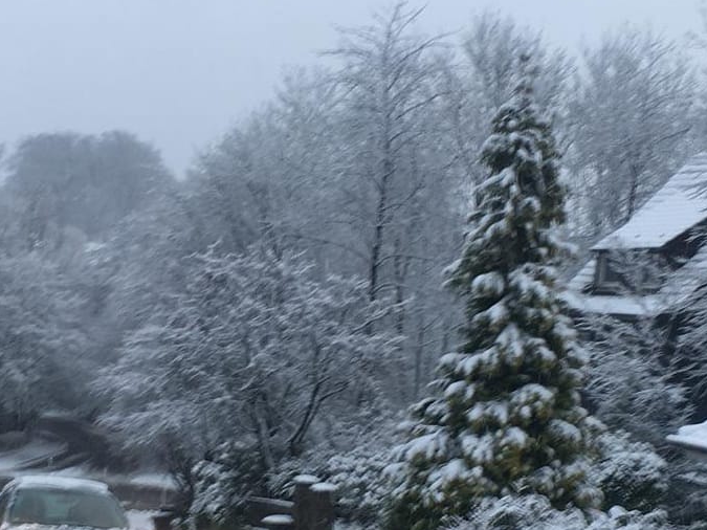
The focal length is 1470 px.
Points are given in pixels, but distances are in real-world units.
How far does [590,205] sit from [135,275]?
1621cm

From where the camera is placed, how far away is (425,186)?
47.6 metres

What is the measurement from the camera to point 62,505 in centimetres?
1764

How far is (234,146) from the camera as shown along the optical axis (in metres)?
49.7

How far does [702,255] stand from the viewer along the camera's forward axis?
3517cm

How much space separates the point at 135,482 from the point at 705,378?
40.4 m

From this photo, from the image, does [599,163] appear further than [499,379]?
Yes

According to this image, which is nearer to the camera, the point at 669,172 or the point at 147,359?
the point at 147,359

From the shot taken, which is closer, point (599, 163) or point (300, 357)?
point (300, 357)

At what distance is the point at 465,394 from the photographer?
24587 mm

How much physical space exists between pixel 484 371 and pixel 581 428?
192 centimetres

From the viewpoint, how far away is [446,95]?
1926 inches

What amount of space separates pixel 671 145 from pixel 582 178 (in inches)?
127

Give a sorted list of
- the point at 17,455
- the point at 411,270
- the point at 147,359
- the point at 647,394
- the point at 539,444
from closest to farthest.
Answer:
the point at 539,444 → the point at 647,394 → the point at 147,359 → the point at 411,270 → the point at 17,455

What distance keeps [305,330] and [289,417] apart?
2.25m

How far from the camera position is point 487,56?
1976 inches

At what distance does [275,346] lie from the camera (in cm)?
3578

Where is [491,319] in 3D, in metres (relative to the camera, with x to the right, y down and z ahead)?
(2.29, 0.92, 24.43)

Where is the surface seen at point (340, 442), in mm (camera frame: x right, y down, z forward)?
(-313, 4405, 36211)

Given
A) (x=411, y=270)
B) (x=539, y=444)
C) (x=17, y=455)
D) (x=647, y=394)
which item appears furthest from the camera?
(x=17, y=455)

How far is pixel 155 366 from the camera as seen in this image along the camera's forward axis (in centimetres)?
3874

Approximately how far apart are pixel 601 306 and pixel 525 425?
46.7 feet

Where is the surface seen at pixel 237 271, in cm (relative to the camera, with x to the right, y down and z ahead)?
(-299, 18, 3765)
